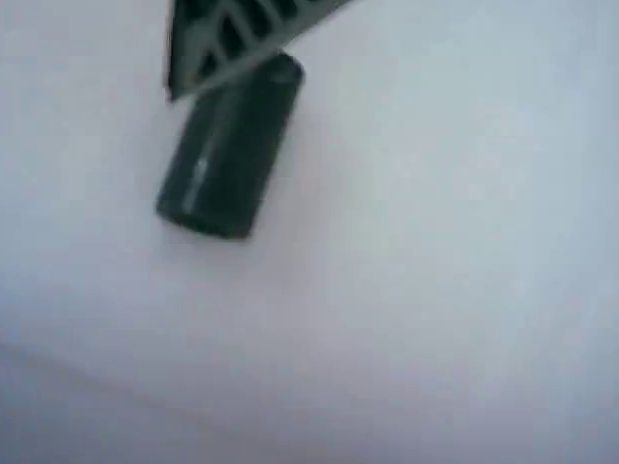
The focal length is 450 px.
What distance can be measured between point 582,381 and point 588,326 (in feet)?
0.082

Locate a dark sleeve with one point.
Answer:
[230, 157]

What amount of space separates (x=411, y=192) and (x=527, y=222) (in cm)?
5.0

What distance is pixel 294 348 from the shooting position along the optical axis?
0.218 meters

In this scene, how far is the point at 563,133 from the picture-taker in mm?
190

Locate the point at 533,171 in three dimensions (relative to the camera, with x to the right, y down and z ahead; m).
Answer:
(0.094, -0.026, 0.194)

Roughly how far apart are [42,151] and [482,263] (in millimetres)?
216

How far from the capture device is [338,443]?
221 millimetres

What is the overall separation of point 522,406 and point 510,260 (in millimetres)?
67

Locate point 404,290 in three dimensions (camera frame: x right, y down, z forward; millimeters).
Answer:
(43, 27, 208)

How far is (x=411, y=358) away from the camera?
21.1cm

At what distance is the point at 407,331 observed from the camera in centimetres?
21.0

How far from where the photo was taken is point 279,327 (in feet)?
0.715

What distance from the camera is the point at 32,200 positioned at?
225mm

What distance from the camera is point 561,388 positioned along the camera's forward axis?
0.667 ft
